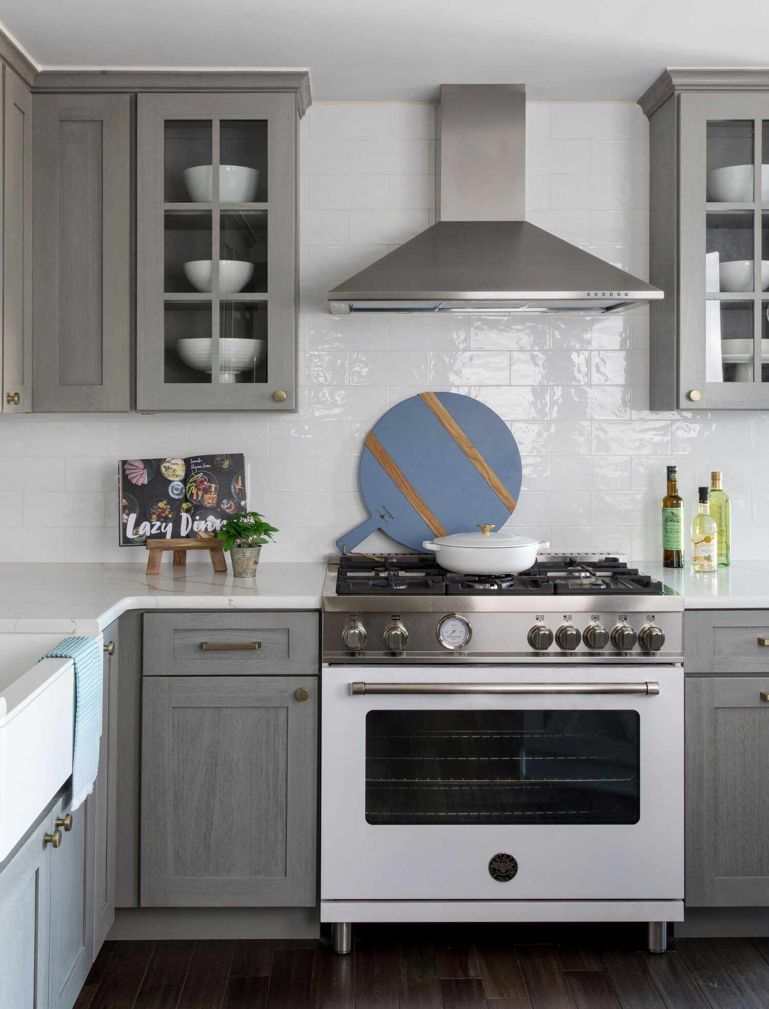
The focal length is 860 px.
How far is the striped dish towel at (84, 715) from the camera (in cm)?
176.3
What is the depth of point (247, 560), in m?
2.543
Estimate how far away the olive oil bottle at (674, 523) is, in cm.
279.1
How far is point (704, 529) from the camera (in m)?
2.756
